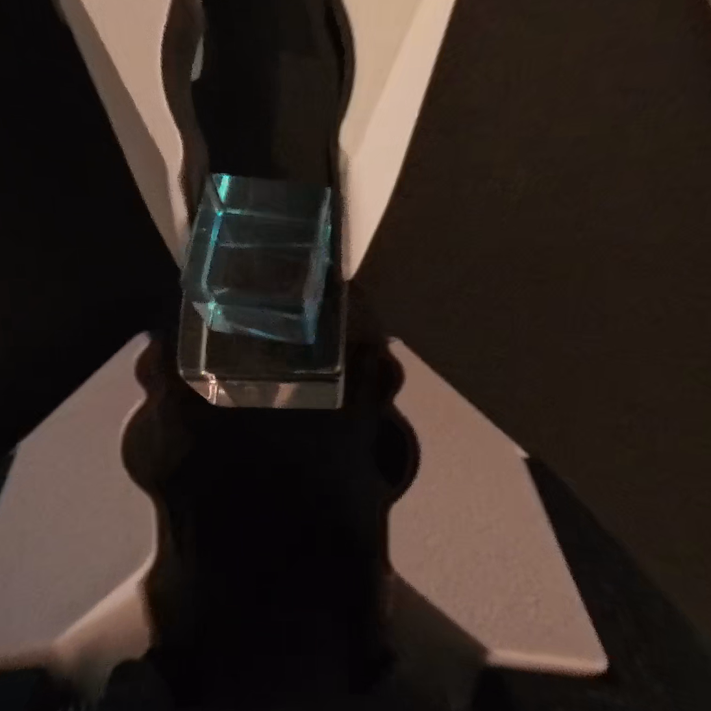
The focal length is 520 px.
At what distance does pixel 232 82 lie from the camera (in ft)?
0.593

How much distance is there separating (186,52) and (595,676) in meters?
0.118

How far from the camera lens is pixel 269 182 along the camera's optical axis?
104mm

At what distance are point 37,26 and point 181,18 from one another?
13.3cm

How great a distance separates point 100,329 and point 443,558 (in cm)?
12.8

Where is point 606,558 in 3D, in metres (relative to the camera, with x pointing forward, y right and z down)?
(0.079, 0.034, 0.029)

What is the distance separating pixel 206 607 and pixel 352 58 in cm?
13.1

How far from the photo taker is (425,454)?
0.095 metres

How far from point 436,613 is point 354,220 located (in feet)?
0.232

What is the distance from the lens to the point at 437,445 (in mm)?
98

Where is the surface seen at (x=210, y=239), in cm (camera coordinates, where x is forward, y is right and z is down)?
(9.9, -2.9, -2.2)

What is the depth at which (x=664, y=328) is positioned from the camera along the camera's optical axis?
0.575 feet

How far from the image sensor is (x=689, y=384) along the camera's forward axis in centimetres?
17.0

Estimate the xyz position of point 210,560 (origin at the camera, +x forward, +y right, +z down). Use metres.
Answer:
(0.137, -0.042, 0.058)

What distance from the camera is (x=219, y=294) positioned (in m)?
0.097

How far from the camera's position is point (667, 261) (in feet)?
0.599

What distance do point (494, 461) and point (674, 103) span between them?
168mm

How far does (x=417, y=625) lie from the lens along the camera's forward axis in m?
0.069
